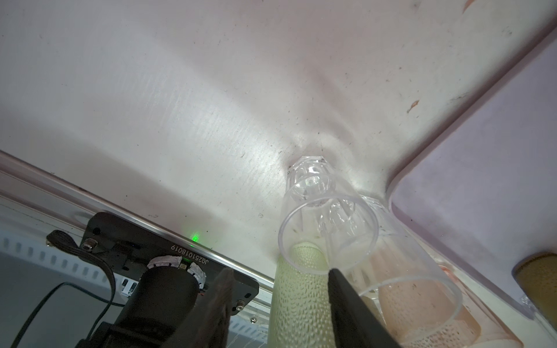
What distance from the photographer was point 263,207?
0.658ft

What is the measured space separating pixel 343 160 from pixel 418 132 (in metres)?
0.066

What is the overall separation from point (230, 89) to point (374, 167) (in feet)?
0.466

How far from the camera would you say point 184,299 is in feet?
0.679

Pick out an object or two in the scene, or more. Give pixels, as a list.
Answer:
- small clear glass (327,235)

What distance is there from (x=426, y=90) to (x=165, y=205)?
0.252 meters

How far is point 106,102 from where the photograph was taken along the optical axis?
0.151 m

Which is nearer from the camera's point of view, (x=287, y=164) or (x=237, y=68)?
(x=237, y=68)

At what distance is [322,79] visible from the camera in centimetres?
14.7

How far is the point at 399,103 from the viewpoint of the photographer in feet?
0.512

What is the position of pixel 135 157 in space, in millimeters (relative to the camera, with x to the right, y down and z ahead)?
(-128, -12, 172)

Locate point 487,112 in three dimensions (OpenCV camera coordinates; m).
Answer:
(0.168, -0.045, 0.158)

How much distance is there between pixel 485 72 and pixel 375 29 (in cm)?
9.3

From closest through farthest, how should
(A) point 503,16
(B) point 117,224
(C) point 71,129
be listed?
1. (A) point 503,16
2. (C) point 71,129
3. (B) point 117,224

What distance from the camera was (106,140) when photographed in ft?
0.542

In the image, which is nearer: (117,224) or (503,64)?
(503,64)

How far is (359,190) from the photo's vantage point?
0.634ft

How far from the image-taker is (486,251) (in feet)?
0.772
